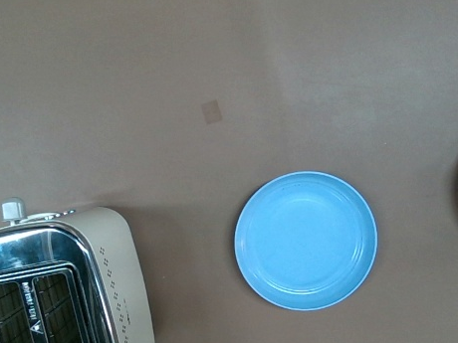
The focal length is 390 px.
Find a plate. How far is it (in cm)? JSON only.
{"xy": [306, 238], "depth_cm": 55.1}
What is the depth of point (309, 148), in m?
0.547
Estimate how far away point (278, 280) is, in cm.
55.9
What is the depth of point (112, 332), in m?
0.403
